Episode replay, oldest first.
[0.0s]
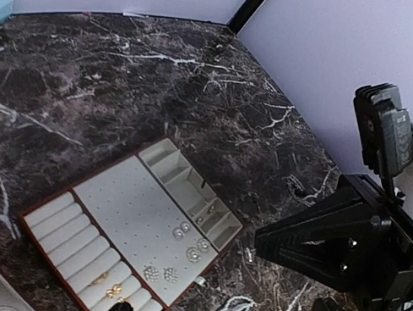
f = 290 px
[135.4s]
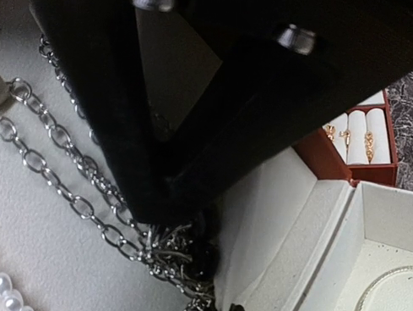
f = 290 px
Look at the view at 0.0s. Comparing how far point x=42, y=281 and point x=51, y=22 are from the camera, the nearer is point x=42, y=281.
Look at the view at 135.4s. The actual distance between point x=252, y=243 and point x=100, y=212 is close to 5.9 cm.
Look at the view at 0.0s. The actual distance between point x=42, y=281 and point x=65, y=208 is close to 7.3 cm.
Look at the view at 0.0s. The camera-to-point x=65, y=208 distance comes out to 25.1 cm.
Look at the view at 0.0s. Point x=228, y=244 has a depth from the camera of 32.8 cm.
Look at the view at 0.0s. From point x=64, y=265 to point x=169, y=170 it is 16.5 cm.
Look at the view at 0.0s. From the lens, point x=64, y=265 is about 22.1 cm away.
